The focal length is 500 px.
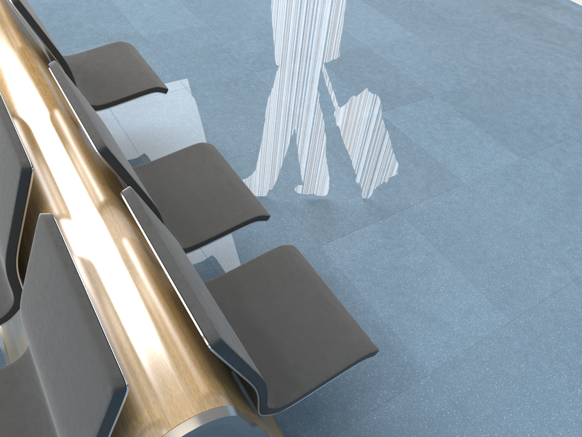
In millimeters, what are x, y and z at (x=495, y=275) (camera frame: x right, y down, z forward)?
(945, 264, 2331)

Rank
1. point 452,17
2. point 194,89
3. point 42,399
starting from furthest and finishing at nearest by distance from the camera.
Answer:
point 452,17
point 194,89
point 42,399

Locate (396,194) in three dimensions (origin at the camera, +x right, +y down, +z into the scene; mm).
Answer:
(557, -128, 2660)

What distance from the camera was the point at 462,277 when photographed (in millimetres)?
2301

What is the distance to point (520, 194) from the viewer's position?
9.07 feet

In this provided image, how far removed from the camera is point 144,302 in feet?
3.68

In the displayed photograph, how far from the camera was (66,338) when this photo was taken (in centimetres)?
103

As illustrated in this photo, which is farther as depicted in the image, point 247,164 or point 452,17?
point 452,17

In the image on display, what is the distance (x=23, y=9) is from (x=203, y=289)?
139 cm

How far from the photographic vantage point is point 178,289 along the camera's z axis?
3.41ft

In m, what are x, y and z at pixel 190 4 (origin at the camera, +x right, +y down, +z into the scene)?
(-0.80, -1.69, 4.00)

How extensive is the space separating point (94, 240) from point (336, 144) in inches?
74.7

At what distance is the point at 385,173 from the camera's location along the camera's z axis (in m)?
2.50

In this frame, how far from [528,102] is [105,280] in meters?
3.24

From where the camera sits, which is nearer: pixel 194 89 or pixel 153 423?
pixel 153 423

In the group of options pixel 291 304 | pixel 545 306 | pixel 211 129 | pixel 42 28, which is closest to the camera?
pixel 291 304

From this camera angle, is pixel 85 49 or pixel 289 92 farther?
pixel 85 49

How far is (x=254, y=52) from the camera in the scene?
11.7 ft

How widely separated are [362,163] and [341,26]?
27.8 inches

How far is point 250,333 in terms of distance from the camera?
5.10 ft

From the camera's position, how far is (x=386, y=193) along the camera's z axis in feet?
8.71

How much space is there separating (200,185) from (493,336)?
135 centimetres

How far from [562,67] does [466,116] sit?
125cm
